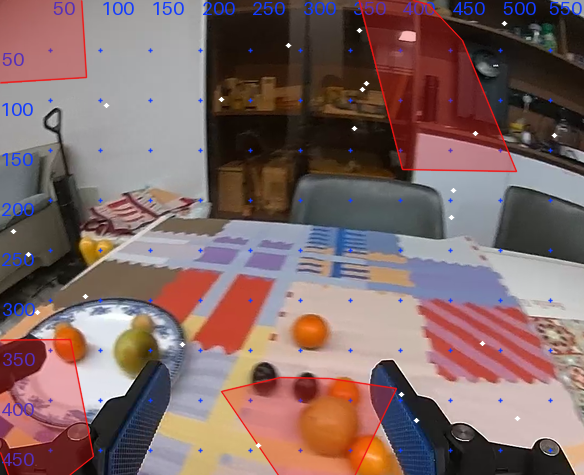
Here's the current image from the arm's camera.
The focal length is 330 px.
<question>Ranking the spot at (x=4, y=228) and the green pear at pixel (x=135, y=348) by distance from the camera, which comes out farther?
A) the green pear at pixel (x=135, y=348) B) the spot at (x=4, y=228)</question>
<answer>B</answer>
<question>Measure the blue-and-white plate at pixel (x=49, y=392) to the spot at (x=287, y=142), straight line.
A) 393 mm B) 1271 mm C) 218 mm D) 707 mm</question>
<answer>B</answer>
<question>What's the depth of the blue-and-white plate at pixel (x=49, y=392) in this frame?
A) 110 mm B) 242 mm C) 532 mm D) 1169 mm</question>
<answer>B</answer>
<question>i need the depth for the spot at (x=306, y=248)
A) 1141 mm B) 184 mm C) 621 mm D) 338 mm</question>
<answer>C</answer>
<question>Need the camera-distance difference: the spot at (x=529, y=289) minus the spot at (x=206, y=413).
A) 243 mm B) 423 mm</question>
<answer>A</answer>
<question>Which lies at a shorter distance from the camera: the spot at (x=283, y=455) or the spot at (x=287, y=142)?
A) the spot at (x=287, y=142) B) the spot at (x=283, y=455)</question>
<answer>B</answer>
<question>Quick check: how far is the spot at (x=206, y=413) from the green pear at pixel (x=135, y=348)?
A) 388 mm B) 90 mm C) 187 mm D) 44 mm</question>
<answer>B</answer>
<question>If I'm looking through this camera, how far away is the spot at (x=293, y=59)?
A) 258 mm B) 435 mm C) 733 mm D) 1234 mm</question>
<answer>D</answer>
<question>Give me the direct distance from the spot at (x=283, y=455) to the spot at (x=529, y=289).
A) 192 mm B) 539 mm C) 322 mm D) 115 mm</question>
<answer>B</answer>
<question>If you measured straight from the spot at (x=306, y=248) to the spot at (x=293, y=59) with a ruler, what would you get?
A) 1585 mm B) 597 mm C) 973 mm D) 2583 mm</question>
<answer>C</answer>
